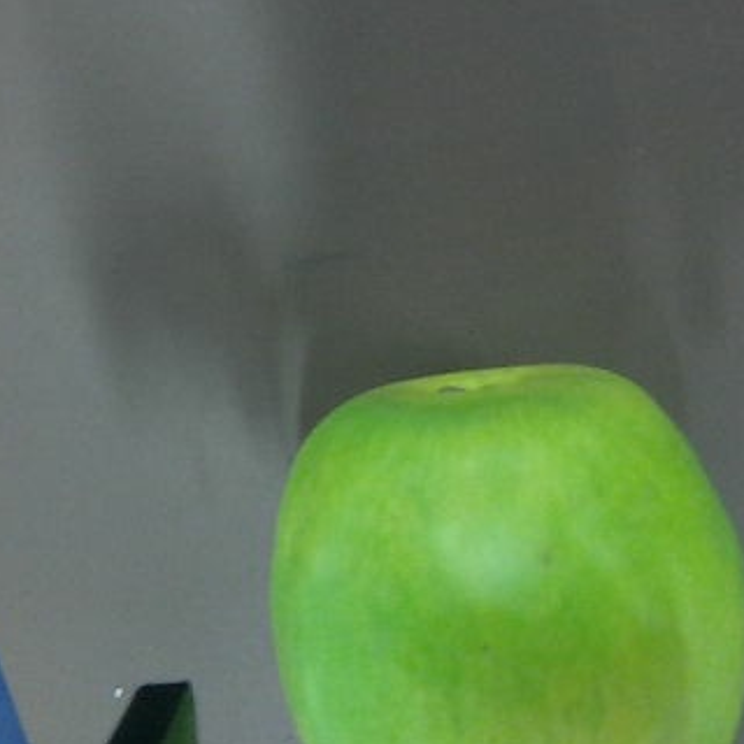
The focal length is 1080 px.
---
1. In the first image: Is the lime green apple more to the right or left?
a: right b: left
a: right
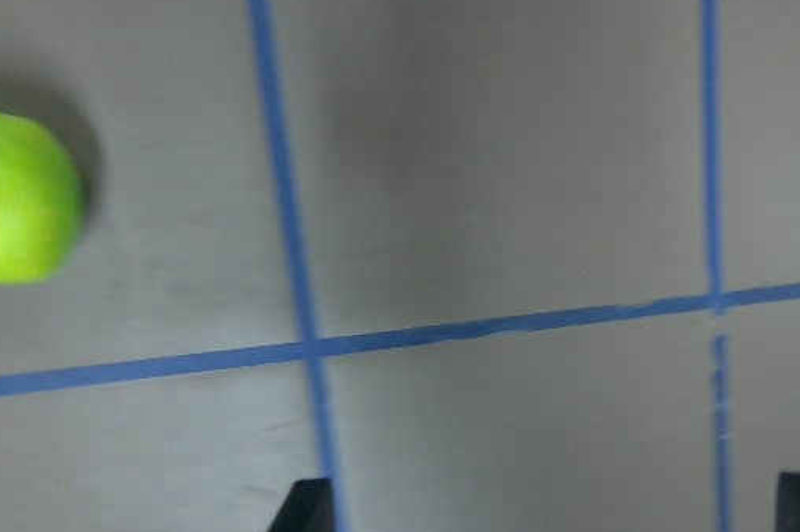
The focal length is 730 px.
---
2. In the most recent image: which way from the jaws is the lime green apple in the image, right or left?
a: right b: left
b: left
